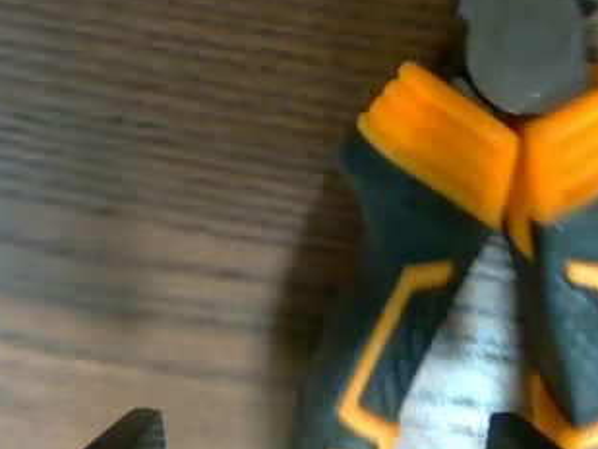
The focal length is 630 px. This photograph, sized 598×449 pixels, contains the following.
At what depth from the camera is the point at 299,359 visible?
0.364ft

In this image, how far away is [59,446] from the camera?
122 mm

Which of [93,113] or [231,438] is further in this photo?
[231,438]

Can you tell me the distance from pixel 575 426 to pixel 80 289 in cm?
8.2

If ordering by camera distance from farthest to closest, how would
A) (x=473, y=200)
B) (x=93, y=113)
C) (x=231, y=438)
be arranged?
(x=231, y=438)
(x=93, y=113)
(x=473, y=200)

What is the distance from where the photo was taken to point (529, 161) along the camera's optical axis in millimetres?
76

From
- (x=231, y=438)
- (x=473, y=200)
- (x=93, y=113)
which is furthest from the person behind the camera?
(x=231, y=438)

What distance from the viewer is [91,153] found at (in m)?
0.099

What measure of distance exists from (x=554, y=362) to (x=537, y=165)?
0.031m

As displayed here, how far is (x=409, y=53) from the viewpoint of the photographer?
90mm

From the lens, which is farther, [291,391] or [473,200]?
[291,391]

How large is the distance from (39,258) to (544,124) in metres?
0.082

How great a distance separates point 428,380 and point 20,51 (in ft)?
0.280

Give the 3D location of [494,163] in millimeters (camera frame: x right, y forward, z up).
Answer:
(24, 76, 7)

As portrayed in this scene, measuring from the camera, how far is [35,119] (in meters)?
0.098

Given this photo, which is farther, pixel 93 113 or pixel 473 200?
pixel 93 113

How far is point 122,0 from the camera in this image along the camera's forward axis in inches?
3.55

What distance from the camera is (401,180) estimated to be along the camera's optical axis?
0.077 meters

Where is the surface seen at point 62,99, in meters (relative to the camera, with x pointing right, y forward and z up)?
(-0.036, 0.096, 0.019)

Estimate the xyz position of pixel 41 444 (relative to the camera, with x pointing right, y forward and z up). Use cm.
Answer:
(-4.9, 12.2, -4.2)

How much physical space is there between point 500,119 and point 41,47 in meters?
0.067

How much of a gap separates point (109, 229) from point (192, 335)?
0.023 m

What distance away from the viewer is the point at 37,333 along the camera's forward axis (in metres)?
0.113
